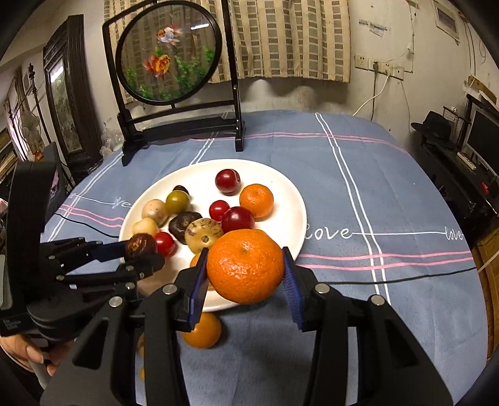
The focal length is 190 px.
Q1. Comparing closeness to the camera, which of these claims is a mistake: the red tomato at x=165, y=243 is nearer or the orange fruit at x=245, y=264 is nearer?
A) the orange fruit is nearer
B) the red tomato is nearer
A1. B

Q2. If the image were flipped horizontally, which would be further left, the red tomato at x=165, y=243 or the orange fruit at x=245, y=264?
A) the red tomato
B) the orange fruit
A2. B

Q3. Pushing the orange fruit at x=245, y=264 away from the red tomato at x=165, y=243: right or left, camera view?
A) right
B) left
A3. A

